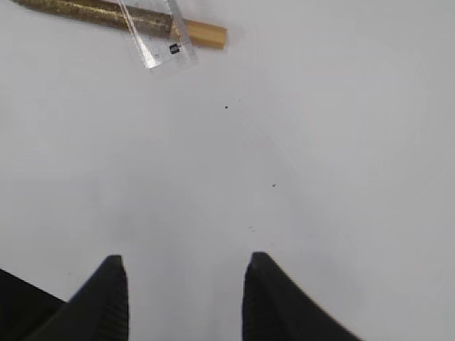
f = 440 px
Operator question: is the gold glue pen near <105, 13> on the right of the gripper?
No
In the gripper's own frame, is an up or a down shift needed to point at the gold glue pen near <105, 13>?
Shift up.
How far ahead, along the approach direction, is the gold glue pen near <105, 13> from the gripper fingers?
About 0.172m, forward only.
